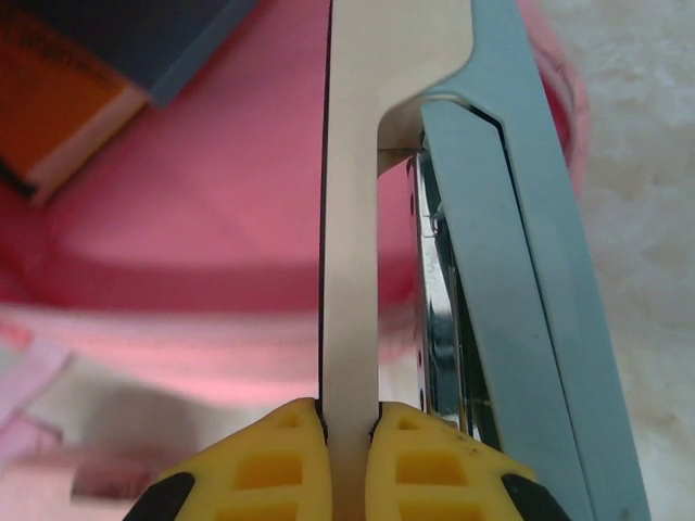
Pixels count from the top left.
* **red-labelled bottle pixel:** No red-labelled bottle in this image.
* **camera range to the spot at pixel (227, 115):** 248 mm.
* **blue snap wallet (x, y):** No blue snap wallet in view.
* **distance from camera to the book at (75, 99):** 232 mm.
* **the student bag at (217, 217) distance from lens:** 235 mm.
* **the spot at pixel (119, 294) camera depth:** 229 mm.
